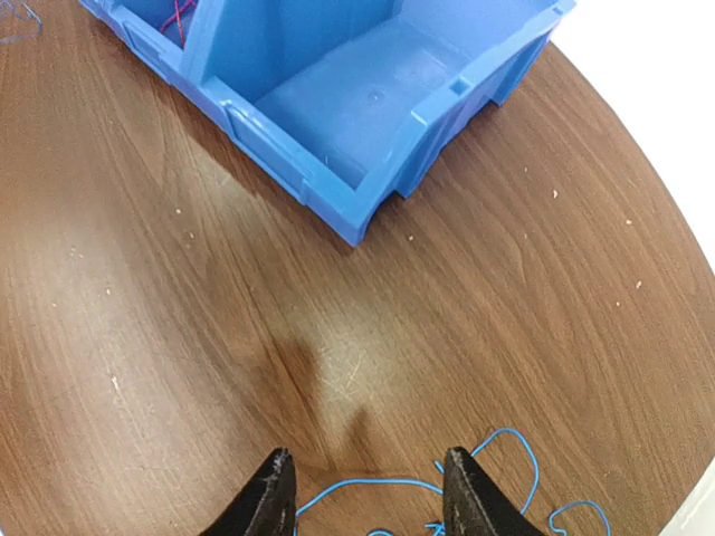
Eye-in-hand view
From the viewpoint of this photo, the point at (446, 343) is 23.9 cm away.
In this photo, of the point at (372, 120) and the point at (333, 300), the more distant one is the point at (372, 120).
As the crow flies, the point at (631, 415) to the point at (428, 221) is 23.4 cm.
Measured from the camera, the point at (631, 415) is 24.0 cm away.
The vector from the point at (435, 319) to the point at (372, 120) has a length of 15.5 cm.
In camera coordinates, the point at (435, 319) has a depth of 24.2 cm.
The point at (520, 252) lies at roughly 26.4 cm from the camera.
